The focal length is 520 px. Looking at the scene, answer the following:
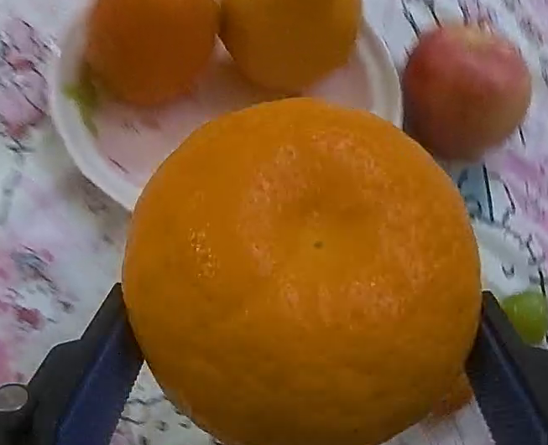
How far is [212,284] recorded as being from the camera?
3.33 inches

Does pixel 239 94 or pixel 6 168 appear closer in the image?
pixel 6 168

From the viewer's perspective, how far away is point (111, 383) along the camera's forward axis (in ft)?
0.303

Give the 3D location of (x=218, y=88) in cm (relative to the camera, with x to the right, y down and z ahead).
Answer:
(-3.3, -7.8, 29.4)

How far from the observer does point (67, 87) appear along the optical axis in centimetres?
25.2

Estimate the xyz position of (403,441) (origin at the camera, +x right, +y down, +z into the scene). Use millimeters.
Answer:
(63, 112, 239)

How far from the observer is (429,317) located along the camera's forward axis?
85mm

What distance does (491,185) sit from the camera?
0.305m

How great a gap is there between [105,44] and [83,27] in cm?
4.6

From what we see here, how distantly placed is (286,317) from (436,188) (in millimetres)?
39

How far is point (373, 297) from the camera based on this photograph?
83 millimetres

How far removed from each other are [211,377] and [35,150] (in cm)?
21.3

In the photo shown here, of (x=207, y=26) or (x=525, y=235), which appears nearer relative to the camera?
(x=207, y=26)

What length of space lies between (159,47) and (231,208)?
171 mm

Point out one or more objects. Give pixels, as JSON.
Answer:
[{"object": "pink plate", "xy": [164, 144]}]

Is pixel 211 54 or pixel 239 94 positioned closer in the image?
pixel 211 54

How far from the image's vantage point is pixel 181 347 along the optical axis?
3.42 inches

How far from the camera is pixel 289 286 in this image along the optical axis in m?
0.083
